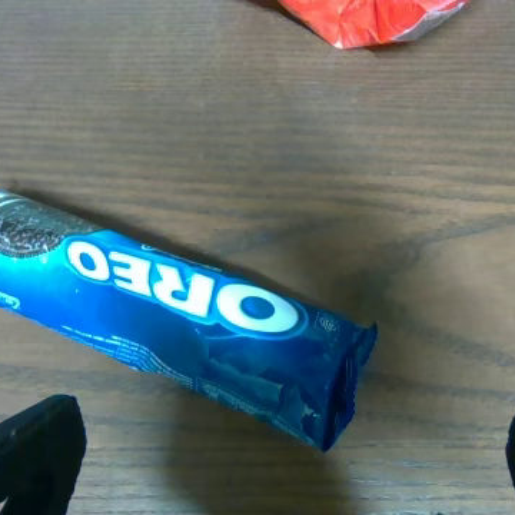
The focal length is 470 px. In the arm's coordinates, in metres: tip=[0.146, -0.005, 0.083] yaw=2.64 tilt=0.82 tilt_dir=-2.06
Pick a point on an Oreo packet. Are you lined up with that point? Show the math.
Oreo packet: at (262, 351)
Spot straight below the gripper: (290, 426)
Gap right in the picture ≈ -0.010 m
Gap up in the picture ≈ 0.024 m
Picture right, in the arm's axes = (cos(yaw), sin(yaw)) = (cos(2.64), sin(2.64)) = (-0.877, 0.481)
Picture up, in the arm's axes = (-sin(yaw), cos(yaw)) = (-0.481, -0.877)
Move = gap right × picture right + gap up × picture up = -0.010 × (-0.877, 0.481) + 0.024 × (-0.481, -0.877) = (-0.003, -0.026) m
New position = tip + move = (0.146, -0.005) + (-0.003, -0.026) = (0.143, -0.031) m
Length of the move = √((-0.003)² + (-0.026)²) = 0.026 m
Lined up (within 0.02 m)? 0.026 ≥ 0.02, so no
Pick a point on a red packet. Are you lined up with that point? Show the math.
Red packet: at (354, 33)
Spot straight below the gripper: (290, 426)
Gap right in the picture ≈ 0.031 m
Gap up in the picture ≈ 0.193 m
Picture right, in the arm's axes = (cos(yaw), sin(yaw)) = (cos(2.64), sin(2.64)) = (-0.877, 0.481)
Picture up, in the arm's axes = (-sin(yaw), cos(yaw)) = (-0.481, -0.877)
Move = gap right × picture right + gap up × picture up = 0.031 × (-0.877, 0.481) + 0.193 × (-0.481, -0.877) = (-0.120, -0.154) m
New position = tip + move = (0.146, -0.005) + (-0.120, -0.154) = (0.026, -0.159) m
Length of the move = √((-0.120)² + (-0.154)²) = 0.195 m
Lined up (within 0.02 m)? 0.195 ≥ 0.02, so no
